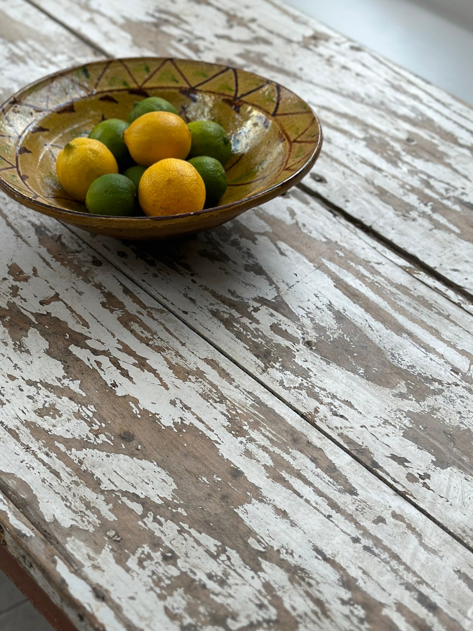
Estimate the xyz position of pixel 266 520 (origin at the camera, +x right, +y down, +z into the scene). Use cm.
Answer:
(2, 15, 78)

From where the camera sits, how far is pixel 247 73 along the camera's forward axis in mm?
1115

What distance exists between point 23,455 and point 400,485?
30 cm

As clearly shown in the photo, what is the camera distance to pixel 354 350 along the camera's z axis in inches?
36.3

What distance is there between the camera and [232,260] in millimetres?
1019

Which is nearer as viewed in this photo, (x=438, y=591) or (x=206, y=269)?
(x=438, y=591)

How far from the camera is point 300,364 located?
0.90m

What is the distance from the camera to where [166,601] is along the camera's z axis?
71cm

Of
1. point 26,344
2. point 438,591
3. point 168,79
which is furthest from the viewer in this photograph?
point 168,79

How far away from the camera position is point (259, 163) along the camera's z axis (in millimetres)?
1035

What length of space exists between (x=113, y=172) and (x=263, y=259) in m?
0.17

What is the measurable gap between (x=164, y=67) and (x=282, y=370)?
0.42m

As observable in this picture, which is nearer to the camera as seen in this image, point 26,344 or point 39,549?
point 39,549

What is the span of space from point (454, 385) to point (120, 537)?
1.06 feet

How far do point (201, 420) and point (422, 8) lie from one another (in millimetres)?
1068

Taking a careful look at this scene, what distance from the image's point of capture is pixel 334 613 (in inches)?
28.2

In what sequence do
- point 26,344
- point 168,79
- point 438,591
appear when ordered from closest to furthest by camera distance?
point 438,591, point 26,344, point 168,79

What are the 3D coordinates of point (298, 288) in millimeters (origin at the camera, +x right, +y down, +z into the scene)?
(59, -25, 986)

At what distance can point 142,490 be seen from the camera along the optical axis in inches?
31.0

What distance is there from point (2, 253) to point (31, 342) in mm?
143

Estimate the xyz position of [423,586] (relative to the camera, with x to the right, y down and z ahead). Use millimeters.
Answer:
(132, 191, 737)

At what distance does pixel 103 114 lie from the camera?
1.10 m
